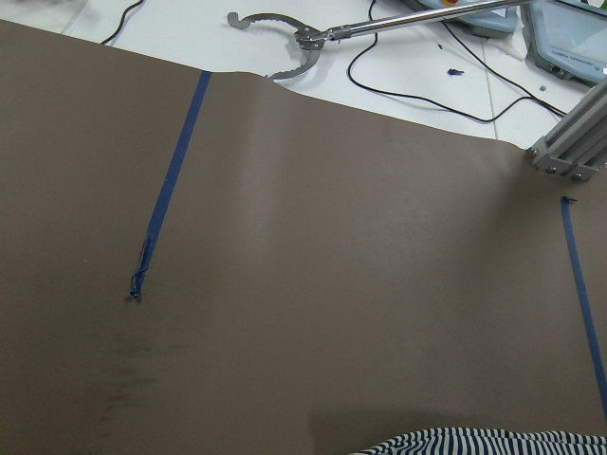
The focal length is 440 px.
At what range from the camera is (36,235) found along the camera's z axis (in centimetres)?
33.6

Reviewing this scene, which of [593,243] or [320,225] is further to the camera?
[593,243]

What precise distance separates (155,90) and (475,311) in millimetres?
362

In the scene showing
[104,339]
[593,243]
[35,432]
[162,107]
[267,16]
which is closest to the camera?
[35,432]

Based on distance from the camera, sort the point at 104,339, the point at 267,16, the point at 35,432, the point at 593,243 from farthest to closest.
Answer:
the point at 267,16
the point at 593,243
the point at 104,339
the point at 35,432

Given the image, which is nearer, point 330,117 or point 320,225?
point 320,225

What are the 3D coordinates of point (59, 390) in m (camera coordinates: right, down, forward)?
(-0.161, 0.106, 0.290)

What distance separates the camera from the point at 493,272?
41.0 centimetres

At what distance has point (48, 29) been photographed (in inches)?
22.67

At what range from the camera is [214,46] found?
62.3cm

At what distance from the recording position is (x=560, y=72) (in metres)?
0.76

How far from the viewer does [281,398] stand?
12.44 inches

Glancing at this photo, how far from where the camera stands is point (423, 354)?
353 mm

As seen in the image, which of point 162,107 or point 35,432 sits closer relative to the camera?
point 35,432

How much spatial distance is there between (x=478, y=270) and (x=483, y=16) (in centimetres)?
54.3

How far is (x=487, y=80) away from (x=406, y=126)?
33.7cm

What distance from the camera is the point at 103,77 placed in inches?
16.63

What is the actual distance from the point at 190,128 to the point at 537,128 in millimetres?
549

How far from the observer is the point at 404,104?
653 millimetres

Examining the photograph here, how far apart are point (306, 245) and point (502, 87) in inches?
20.83

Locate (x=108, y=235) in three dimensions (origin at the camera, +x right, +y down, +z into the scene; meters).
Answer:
(-0.154, 0.004, 0.348)

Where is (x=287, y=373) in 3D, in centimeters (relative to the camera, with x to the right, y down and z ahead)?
(-1.2, 10.5, 32.5)

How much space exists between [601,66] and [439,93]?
1.067 ft
